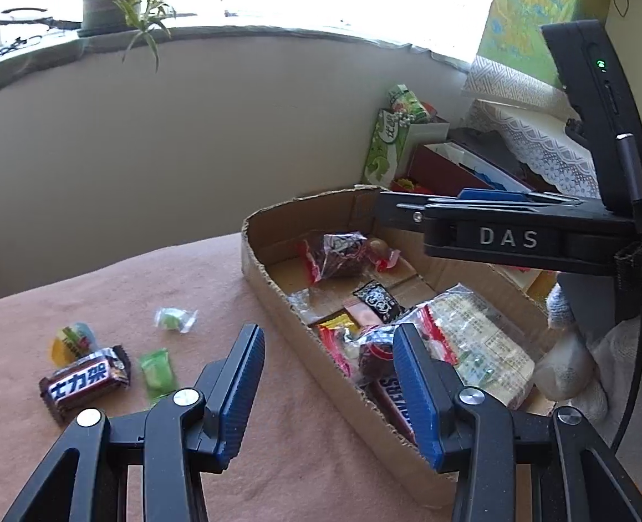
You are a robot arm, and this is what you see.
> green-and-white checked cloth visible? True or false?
False
> what is distance of the pale candy to the camera
In mm, please. No need to be exact.
248 millimeters from the camera.
> Give a pixel on a green candy, and its distance along the optical axis in mm.
(157, 372), 222 millimeters
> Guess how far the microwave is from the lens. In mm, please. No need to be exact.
I don't see any microwave in this image.
> the depth at the spot at (161, 55)? In mm, please. No need to be exact.
Maybe 492 millimeters.
> Where in the image do you see the yellow-blue snack, and how far from the camera (in mm)?
(72, 341), 204 millimeters
